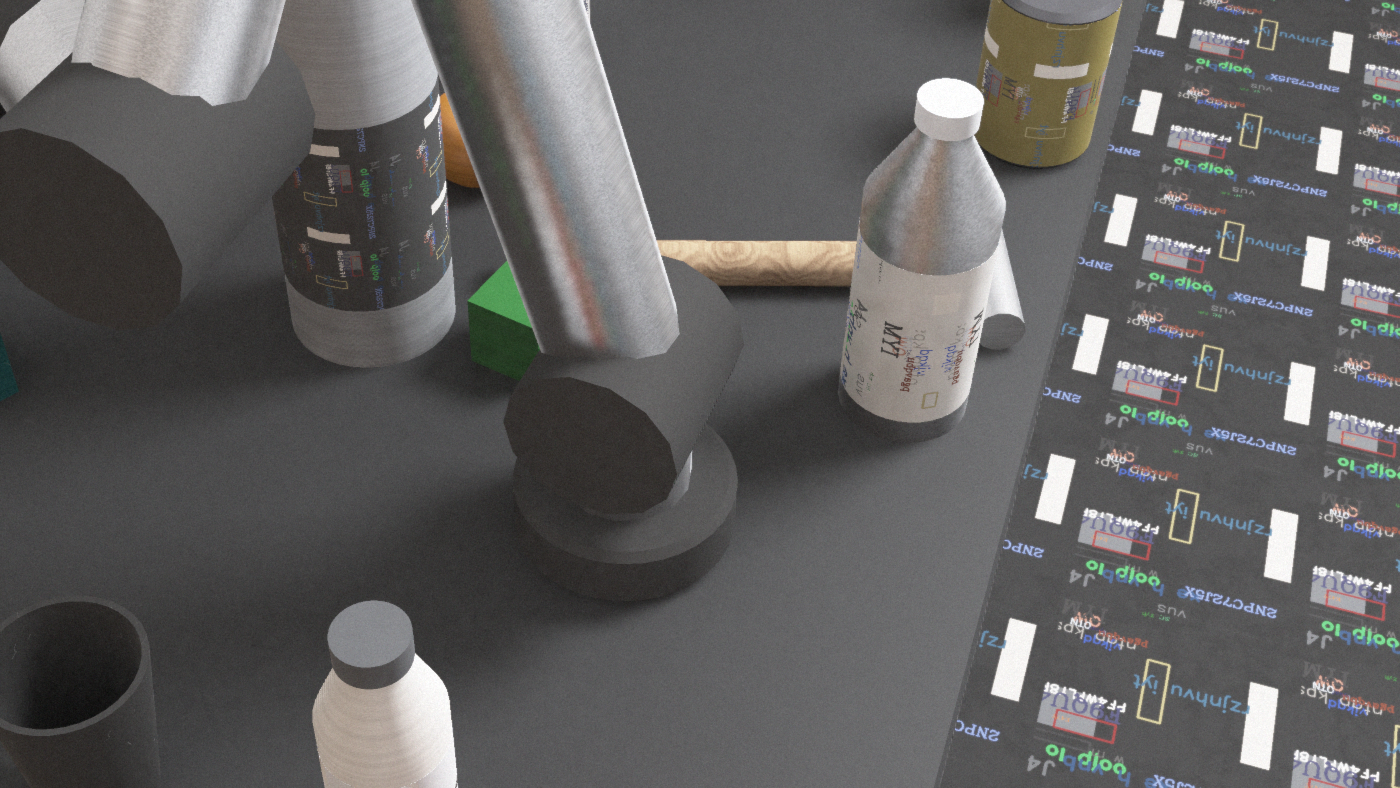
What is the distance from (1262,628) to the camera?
1902 millimetres

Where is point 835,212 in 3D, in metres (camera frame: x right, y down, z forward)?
(0.079, -0.106, 1.079)

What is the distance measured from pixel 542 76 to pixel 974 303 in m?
0.279

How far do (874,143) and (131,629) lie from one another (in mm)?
567

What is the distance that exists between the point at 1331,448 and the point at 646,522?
143.5 cm

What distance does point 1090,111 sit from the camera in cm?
109.6

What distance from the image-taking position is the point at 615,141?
0.747 meters

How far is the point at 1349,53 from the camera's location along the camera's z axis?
8.692ft

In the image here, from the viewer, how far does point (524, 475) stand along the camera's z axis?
877mm

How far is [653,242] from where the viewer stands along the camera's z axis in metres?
0.789

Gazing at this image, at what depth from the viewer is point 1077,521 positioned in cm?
199.6

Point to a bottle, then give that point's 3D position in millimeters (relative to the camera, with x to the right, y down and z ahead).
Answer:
(922, 273), at (105, -57, 869)

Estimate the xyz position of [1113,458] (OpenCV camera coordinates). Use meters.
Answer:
(0.462, 0.072, 2.065)

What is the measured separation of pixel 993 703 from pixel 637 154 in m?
0.903

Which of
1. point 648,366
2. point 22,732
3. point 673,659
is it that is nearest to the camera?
point 22,732

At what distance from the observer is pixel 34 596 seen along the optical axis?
0.859 metres

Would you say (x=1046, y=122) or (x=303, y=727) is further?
(x=1046, y=122)
